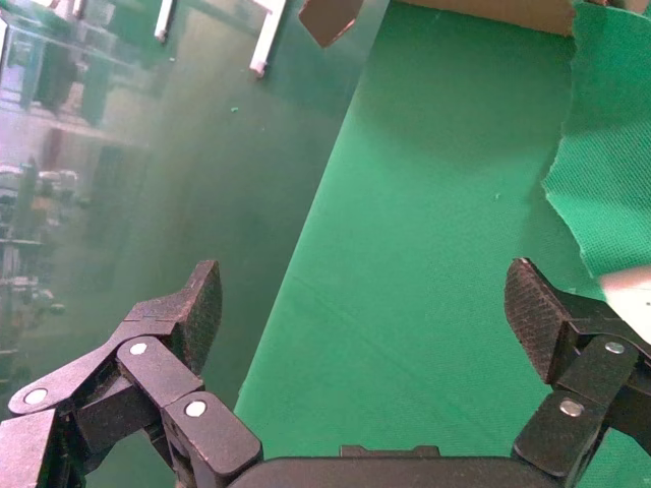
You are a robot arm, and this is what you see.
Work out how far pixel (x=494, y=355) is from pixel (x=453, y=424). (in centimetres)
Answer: Roughly 5.5 cm
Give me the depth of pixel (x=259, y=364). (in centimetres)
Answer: Roughly 41.3 cm
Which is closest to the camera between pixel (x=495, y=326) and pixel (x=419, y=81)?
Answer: Pixel (x=495, y=326)
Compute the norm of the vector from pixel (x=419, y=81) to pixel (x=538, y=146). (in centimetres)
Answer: Roughly 9.8 cm
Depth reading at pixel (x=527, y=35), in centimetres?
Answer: Roughly 25.7 cm
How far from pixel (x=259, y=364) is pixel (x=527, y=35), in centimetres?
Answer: Roughly 33.5 cm
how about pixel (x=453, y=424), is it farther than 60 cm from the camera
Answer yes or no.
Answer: No
